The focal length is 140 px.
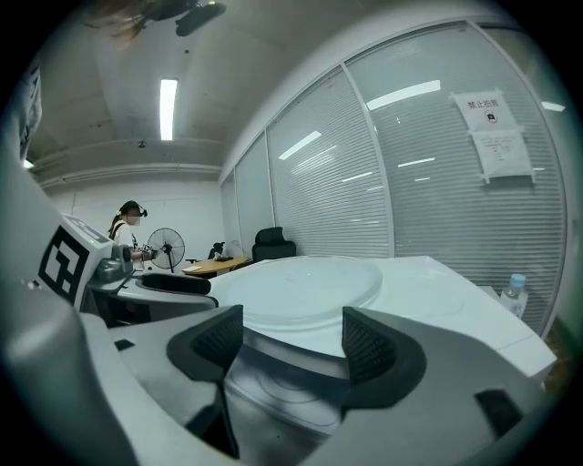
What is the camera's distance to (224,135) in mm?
2215

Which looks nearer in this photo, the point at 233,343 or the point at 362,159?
the point at 233,343

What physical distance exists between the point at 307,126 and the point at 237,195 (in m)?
1.598

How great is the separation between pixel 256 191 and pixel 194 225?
198.9cm

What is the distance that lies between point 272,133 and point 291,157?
1.589ft

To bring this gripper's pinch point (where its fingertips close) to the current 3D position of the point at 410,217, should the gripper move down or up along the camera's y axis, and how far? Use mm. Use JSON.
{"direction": "up", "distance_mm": 166}

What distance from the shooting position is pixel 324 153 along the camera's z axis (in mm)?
875

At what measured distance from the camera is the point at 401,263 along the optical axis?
217 mm

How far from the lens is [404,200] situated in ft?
1.875

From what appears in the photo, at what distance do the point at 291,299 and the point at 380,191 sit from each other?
0.785 meters

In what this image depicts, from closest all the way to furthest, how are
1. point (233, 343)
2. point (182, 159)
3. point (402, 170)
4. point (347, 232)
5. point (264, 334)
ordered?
point (233, 343)
point (264, 334)
point (402, 170)
point (347, 232)
point (182, 159)

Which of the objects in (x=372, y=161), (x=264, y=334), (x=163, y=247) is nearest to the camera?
(x=264, y=334)

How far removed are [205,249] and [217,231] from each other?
49.3 cm

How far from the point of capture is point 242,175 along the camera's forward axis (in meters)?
1.907

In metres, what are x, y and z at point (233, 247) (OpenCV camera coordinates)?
(-1.143, 0.152, 2.583)

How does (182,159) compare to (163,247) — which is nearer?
(163,247)

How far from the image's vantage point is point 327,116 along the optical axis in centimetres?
79.0

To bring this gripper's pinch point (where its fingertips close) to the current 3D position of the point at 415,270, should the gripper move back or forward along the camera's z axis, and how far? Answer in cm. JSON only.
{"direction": "forward", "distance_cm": 6.4}

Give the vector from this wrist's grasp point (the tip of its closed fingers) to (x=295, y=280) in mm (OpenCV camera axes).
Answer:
(12, 0, 64)

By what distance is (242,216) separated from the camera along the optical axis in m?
2.062

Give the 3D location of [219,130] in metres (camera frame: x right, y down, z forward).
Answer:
(-1.410, -2.117, 2.073)

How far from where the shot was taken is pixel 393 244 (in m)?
0.637

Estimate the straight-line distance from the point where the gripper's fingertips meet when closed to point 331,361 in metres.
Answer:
0.056

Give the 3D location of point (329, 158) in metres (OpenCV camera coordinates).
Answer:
(0.261, -0.561, 0.858)

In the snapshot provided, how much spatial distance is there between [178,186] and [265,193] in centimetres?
244.1

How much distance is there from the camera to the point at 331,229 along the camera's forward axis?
0.941 m

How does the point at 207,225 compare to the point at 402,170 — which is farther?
the point at 207,225
